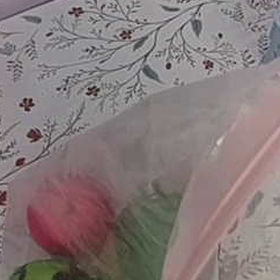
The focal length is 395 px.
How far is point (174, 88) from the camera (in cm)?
42.7
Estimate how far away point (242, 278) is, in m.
0.34
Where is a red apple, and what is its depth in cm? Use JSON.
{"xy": [71, 217], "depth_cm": 30.2}
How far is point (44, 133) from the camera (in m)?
0.40
